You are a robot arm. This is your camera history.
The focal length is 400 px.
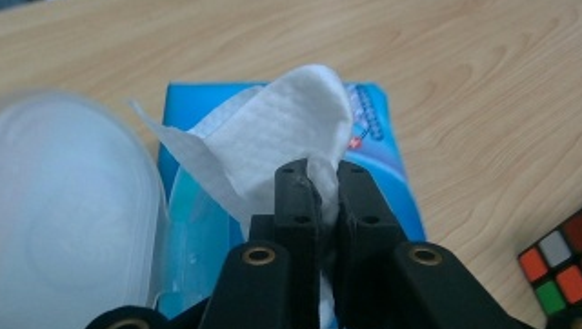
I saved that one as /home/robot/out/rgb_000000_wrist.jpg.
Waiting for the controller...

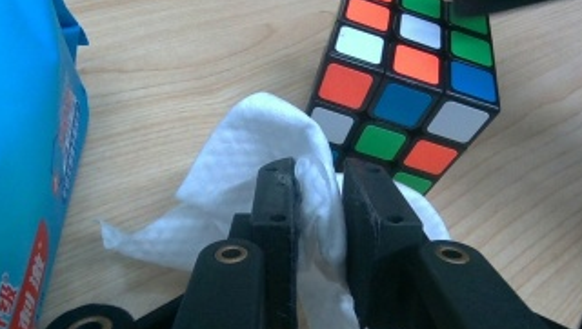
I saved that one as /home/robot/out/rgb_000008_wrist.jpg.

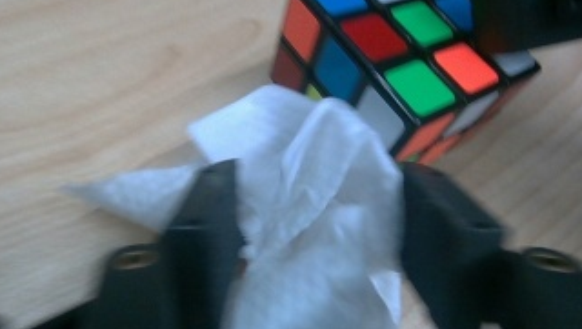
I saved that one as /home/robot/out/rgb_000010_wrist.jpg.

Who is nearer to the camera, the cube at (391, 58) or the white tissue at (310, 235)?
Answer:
The white tissue.
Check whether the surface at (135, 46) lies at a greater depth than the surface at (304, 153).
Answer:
Yes.
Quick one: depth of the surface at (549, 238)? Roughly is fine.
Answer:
16 cm.
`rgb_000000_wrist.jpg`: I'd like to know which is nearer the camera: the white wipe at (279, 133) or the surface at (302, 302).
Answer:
The surface at (302, 302).
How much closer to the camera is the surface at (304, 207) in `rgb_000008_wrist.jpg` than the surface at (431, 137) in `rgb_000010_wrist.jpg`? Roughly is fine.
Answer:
2 cm.
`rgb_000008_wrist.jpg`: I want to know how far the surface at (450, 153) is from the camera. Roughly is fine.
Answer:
14 cm.
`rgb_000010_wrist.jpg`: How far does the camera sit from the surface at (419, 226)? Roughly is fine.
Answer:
8 cm.
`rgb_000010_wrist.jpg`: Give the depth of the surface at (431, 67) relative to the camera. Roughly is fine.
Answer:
11 cm.
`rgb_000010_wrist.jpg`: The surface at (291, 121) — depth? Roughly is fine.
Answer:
10 cm.
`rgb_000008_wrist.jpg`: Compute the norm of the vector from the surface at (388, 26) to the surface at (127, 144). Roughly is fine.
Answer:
10 cm.
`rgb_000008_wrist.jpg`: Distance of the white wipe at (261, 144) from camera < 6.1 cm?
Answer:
No.
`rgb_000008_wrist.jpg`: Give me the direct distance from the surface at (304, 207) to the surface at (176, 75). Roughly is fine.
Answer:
12 cm.
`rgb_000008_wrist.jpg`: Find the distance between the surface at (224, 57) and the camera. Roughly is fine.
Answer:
19 cm.
